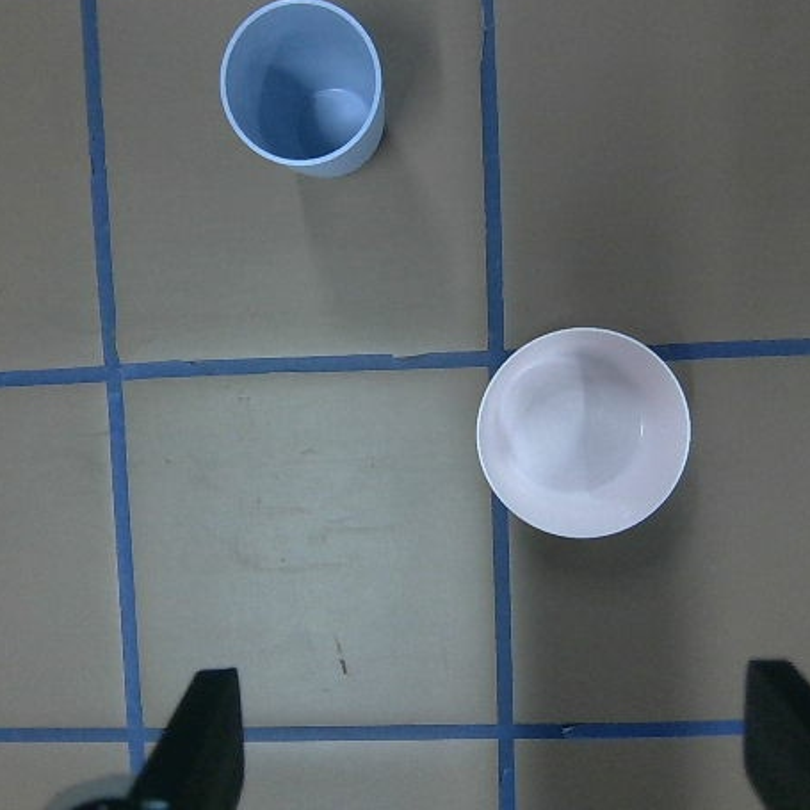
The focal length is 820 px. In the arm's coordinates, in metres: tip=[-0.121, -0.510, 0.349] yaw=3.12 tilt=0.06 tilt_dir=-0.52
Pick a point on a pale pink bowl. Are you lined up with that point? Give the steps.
Pale pink bowl: pixel (583, 431)
Where the gripper would land: (473, 435)
Offset right in the picture ~ 0.067 m
Offset up in the picture ~ 0.002 m
Picture right, in the arm's axes = (cos(yaw), sin(yaw)) = (cos(3.12), sin(3.12)) = (-1.000, 0.022)
Picture up, in the arm's axes = (-sin(yaw), cos(yaw)) = (-0.022, -1.000)
Move = offset right * picture right + offset up * picture up = 0.067 * (-1.000, 0.022) + 0.002 * (-0.022, -1.000) = (-0.067, -0.001) m
Goal = tip + move = (-0.121, -0.510) + (-0.067, -0.001) = (-0.188, -0.511) m
Length of the move = sqrt((-0.067)**2 + (-0.001)**2) = 0.067 m
Lined up (within 0.02 m)? 0.067 >= 0.02, so no
